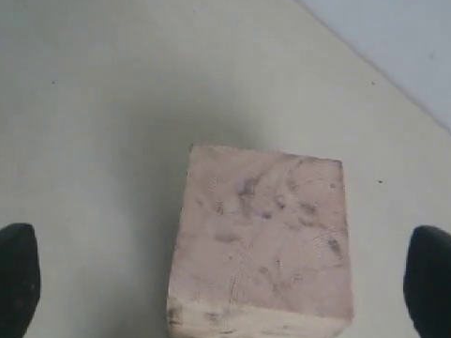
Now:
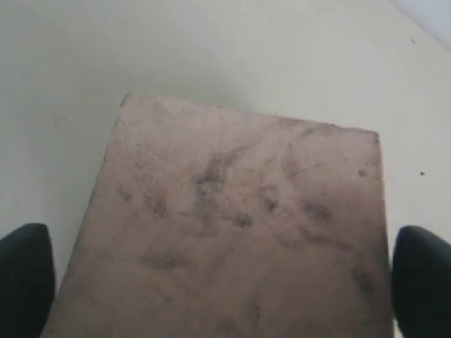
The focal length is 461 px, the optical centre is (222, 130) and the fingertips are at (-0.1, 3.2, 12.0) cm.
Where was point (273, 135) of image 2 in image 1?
[280, 165]
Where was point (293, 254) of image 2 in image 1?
[295, 232]
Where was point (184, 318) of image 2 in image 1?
[240, 267]
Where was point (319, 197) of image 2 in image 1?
[308, 200]
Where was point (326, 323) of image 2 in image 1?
[314, 267]
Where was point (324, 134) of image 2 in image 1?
[310, 163]
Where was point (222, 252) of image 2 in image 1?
[256, 232]
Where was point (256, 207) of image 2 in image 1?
[273, 207]
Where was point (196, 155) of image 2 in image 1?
[236, 179]
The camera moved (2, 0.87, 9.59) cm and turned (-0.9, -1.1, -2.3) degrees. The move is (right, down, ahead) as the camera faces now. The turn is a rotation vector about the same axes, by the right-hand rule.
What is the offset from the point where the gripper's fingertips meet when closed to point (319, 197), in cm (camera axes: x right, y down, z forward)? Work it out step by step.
In image 1: (308, 200)
Lens distortion: small
Corrected for the turn = (308, 200) rotated by (0.9, 1.1, 2.3) degrees = (314, 196)
Shift in x = 314 - 319 = -5 px, too small to triangulate
Depth ≈ 11.8 cm
Right of the camera = (x - centre x) × depth / focal length = (319 - 222) × 11.8 / 461 = 2.5 cm
Down from the camera = (y - centre y) × depth / focal length = (197 - 130) × 11.8 / 461 = 1.7 cm
Offset = (right, down, depth) - fingertips = (2.5, 1.7, 11.8) - (-0.1, 3.2, 12.0) = (2.6, -1.5, -0.2) cm
Would closing now pinch that exact spot? maybe
